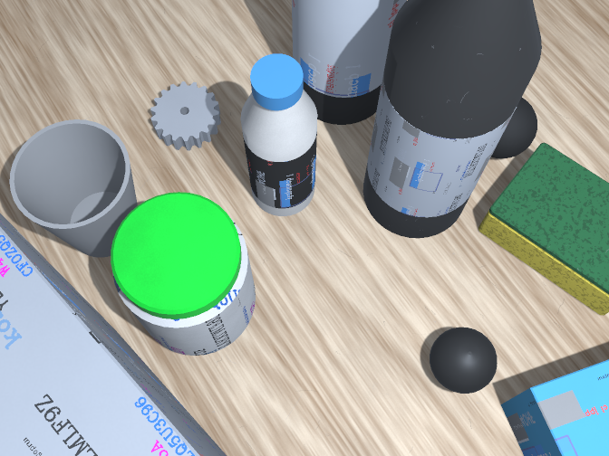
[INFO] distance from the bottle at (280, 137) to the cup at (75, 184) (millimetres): 178
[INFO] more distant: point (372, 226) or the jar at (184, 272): point (372, 226)
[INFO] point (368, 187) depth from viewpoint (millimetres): 524
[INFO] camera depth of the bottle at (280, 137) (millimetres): 440
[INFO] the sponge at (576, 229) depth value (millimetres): 498
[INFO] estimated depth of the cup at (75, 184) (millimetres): 528
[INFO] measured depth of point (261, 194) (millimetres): 520
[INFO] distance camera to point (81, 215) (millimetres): 540
